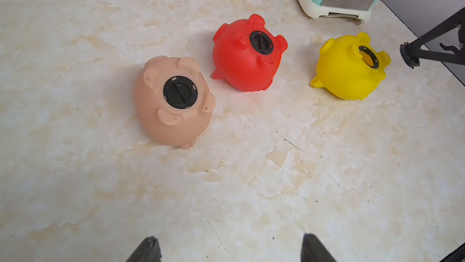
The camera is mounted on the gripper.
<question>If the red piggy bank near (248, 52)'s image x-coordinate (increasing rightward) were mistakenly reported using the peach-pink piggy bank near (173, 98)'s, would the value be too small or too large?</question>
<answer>too small</answer>
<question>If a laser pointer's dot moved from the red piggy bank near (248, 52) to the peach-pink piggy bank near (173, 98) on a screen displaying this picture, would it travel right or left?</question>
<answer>left</answer>
